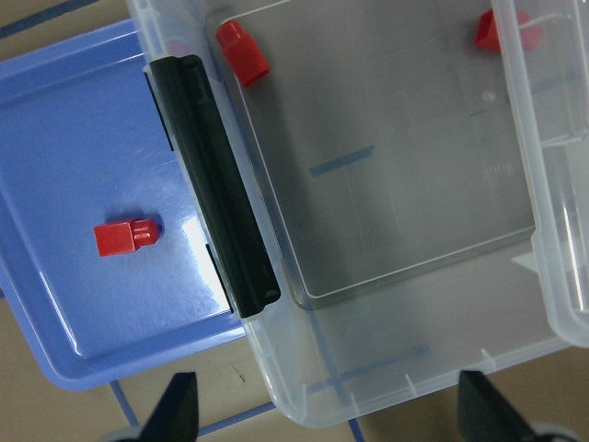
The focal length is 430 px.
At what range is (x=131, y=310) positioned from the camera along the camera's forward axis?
1.547 ft

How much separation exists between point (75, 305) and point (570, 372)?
580 mm

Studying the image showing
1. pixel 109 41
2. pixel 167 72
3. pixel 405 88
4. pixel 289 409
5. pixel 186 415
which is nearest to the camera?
pixel 186 415

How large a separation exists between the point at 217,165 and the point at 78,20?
10.62 inches

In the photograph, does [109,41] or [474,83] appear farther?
[474,83]

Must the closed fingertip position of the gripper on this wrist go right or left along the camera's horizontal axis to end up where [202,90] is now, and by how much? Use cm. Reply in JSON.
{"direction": "left", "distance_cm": 7.5}

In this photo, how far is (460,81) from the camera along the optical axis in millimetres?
448

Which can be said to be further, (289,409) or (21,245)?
(21,245)

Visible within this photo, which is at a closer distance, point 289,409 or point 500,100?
point 289,409

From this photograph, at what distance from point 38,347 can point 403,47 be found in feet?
1.628

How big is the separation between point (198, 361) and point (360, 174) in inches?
10.94

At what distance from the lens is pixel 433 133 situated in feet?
1.495

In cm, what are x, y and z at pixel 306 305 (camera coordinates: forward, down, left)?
(47.9, 9.5, -0.9)

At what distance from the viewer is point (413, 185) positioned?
18.26 inches

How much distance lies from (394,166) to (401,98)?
0.071 meters

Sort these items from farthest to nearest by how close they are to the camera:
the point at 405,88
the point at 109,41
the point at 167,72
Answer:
the point at 405,88 → the point at 109,41 → the point at 167,72

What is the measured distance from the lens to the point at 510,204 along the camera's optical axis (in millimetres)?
471

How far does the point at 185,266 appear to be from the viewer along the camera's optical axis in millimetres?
467

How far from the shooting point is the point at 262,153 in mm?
451

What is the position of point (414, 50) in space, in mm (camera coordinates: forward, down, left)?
(441, -177, -121)

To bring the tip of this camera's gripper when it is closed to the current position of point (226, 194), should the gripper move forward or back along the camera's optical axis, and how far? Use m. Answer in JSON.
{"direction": "forward", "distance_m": 0.128}

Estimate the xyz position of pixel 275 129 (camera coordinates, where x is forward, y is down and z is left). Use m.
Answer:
(0.448, -0.096, 0.024)

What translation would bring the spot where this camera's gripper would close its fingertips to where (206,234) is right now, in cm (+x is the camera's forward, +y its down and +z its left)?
(13.5, -4.9, 7.6)

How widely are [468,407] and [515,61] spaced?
227mm

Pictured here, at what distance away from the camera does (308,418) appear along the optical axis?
0.317 m

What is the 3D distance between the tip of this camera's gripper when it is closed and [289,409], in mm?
174

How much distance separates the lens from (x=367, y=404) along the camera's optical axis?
12.46 inches
